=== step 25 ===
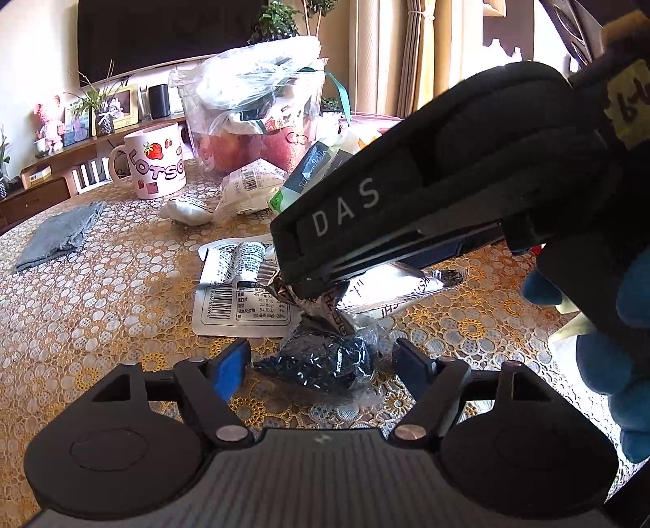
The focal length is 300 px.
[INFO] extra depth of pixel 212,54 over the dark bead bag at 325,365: 1250 millimeters
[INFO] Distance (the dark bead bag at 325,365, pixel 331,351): 7 millimeters
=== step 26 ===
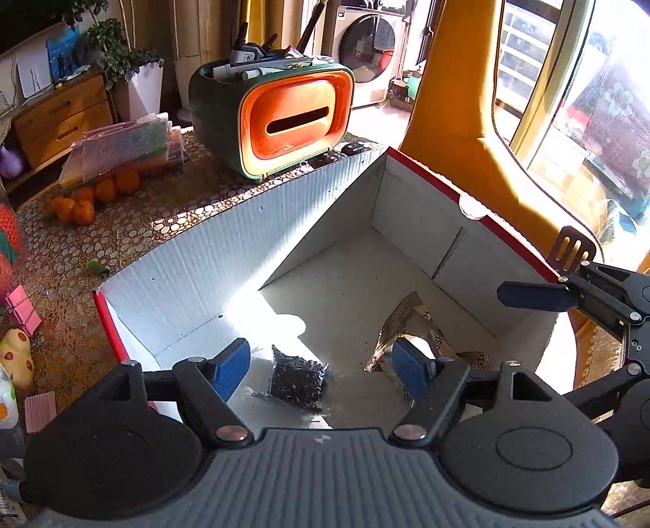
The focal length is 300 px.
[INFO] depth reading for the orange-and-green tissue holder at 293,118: 346 millimeters
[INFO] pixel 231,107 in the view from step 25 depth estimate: 351 millimeters
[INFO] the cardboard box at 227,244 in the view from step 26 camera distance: 218 millimeters
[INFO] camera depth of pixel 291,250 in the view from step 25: 88 millimeters
